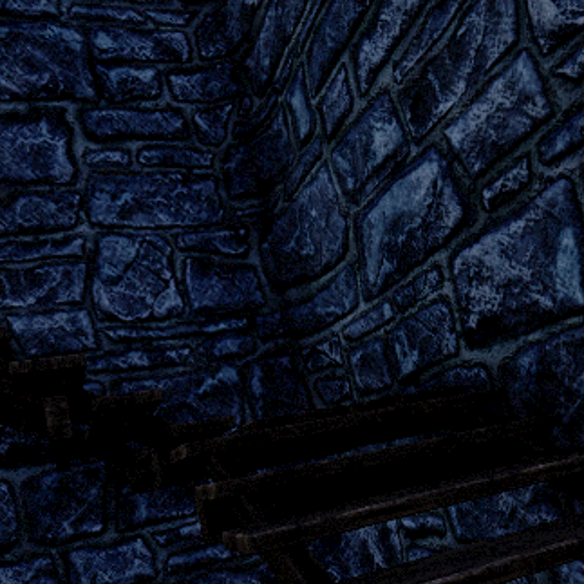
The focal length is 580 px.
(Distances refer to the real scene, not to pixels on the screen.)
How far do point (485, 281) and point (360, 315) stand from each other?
1.31 meters

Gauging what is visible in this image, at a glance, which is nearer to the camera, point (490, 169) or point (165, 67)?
point (490, 169)

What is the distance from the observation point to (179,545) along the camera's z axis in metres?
4.36

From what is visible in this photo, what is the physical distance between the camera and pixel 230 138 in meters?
5.86

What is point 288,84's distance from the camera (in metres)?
5.25

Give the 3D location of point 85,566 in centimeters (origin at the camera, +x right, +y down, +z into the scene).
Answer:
(-159, 211, 406)

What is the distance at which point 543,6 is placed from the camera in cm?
285

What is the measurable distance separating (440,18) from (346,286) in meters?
1.82

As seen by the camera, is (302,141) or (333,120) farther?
(302,141)

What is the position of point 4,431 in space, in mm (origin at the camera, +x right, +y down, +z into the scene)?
(-2231, 1080, 4211)

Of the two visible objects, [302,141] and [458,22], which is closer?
[458,22]

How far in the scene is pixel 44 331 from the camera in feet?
15.1

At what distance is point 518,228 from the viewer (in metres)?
3.00

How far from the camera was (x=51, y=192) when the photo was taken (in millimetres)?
5058

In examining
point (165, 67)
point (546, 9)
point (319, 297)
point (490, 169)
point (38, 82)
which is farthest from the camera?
point (165, 67)

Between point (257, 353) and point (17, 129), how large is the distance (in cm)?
285

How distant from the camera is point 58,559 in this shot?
4.01 metres

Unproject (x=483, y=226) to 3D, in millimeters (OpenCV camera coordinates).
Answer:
(987, -308, 3208)

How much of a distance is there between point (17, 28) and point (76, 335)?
9.51 feet

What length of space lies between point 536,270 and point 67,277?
361cm

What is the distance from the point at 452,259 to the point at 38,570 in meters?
3.62

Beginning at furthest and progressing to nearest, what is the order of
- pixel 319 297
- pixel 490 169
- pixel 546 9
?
pixel 319 297
pixel 490 169
pixel 546 9

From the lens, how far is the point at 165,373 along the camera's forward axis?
15.9ft
